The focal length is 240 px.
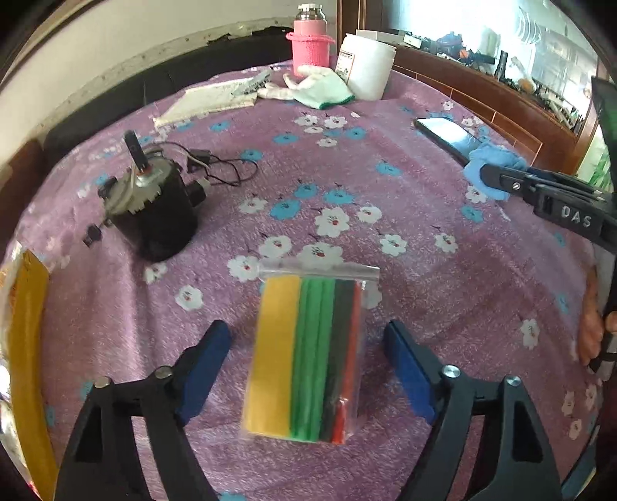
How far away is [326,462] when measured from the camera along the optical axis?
8.1 cm

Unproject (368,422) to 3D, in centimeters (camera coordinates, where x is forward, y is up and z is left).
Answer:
(9.2, -7.9, -2.9)

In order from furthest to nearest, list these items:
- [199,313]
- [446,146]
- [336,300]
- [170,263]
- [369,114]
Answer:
1. [369,114]
2. [446,146]
3. [170,263]
4. [199,313]
5. [336,300]

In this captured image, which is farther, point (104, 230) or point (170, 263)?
point (104, 230)

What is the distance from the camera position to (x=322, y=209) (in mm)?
170

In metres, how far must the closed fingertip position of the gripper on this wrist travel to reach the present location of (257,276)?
0.040

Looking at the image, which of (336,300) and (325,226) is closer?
(336,300)

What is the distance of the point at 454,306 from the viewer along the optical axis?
0.124 meters

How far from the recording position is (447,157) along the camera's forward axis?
0.218 meters

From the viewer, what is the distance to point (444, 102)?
0.279m

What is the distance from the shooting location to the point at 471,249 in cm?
14.7

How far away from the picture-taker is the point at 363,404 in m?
0.097

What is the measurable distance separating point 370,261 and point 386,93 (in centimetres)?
36.1

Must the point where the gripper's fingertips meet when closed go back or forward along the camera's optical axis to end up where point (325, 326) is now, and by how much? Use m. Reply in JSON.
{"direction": "back", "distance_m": 0.035}

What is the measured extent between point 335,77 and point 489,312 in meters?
0.339

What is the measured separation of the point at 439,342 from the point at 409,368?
4.7cm

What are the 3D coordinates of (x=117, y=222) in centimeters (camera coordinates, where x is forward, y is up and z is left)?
(11.2, 2.3, 11.9)

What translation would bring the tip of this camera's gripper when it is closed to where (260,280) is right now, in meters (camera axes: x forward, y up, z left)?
(0.008, 0.022, 0.027)

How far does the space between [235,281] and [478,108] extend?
3.180 ft

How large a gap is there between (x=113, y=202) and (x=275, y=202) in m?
0.119

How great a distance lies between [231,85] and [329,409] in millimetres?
541

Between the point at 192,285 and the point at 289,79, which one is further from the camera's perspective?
the point at 289,79

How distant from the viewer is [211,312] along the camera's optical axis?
12.7 centimetres

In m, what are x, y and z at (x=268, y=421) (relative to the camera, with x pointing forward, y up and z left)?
(0.078, -0.065, 0.015)

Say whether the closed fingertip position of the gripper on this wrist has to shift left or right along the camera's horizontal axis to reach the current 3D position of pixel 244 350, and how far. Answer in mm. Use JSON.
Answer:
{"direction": "left", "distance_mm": 32}

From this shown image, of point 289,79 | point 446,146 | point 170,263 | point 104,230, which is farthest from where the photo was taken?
point 289,79

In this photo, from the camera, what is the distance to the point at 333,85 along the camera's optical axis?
0.270 m
